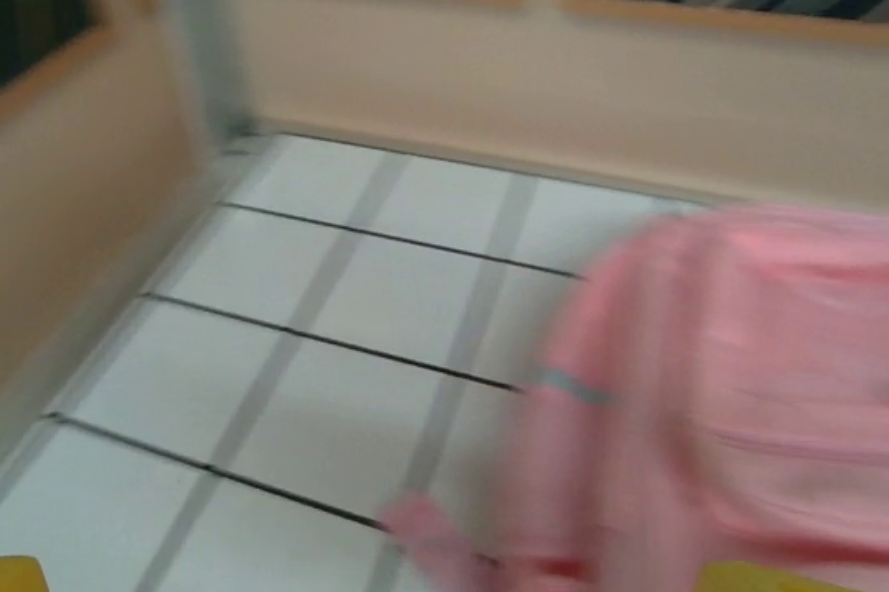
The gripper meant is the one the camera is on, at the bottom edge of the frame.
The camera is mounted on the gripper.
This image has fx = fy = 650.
left/right shift for the bag seen at [704, 417]: 12.7 cm to the right
depth of the bag seen at [704, 417]: 24.3 cm
